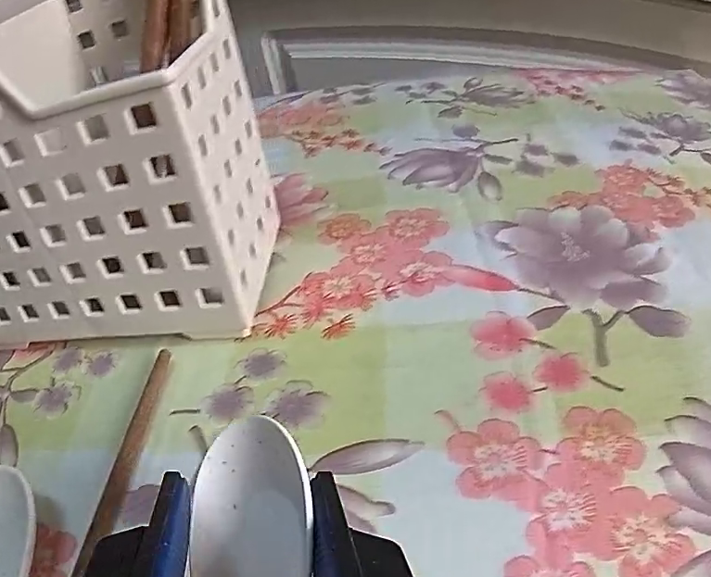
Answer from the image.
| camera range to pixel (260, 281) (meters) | 0.228 |
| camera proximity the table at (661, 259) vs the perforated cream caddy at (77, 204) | perforated cream caddy |
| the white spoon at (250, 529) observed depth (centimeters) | 10.2 |
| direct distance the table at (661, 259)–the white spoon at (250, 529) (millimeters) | 210 |
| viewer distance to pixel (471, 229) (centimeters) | 25.9 |
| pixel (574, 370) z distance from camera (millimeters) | 189 |
